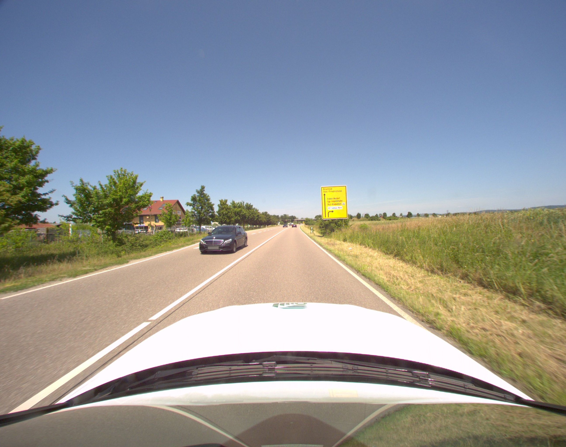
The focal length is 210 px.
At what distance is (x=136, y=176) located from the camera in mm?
16666

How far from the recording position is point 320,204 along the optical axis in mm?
22820

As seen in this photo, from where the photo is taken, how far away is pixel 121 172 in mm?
17570

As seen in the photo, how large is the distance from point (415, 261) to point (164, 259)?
1007 cm

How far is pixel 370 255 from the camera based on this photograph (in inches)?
361

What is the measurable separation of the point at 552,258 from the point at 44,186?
69.6 feet

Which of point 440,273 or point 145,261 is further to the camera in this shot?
point 145,261

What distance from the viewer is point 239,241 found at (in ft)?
40.8

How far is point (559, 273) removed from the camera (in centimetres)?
387

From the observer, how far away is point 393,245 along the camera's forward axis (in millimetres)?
9094

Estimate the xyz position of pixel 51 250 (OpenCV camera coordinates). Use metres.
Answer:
(-20.69, 2.48, 18.59)

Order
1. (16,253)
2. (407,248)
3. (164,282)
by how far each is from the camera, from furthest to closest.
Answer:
(16,253) > (407,248) > (164,282)

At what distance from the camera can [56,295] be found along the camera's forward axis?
185 inches

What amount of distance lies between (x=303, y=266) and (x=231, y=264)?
2684mm

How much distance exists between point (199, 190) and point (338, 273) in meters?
33.6

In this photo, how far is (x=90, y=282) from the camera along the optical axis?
5714mm

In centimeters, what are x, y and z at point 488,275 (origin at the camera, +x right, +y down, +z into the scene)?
(443, 115, 464)

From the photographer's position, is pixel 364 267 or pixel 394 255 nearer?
pixel 364 267

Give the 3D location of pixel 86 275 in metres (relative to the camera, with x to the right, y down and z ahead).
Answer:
(-6.46, 1.70, 6.82)

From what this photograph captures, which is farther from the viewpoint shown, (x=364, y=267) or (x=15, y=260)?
(x=15, y=260)

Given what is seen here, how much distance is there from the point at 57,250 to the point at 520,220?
31957mm

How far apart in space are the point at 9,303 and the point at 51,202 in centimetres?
1190

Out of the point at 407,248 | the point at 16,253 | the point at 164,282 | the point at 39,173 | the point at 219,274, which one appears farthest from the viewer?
the point at 16,253
